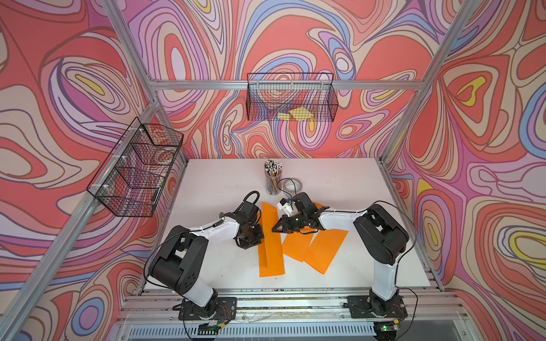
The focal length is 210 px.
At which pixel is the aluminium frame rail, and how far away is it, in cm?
(274, 314), 74.1 cm
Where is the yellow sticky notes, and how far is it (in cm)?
(299, 113), 93.1 cm
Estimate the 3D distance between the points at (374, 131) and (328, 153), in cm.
27.3
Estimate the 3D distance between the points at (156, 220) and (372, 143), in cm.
121.1
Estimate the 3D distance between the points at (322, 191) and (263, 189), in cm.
30.9
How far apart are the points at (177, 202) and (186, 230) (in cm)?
64.3
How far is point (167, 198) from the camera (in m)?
1.093
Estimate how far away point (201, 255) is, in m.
0.469
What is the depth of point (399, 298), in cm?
76.7
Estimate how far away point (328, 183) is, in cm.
112.1
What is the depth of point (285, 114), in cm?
83.9
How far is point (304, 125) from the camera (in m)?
1.109
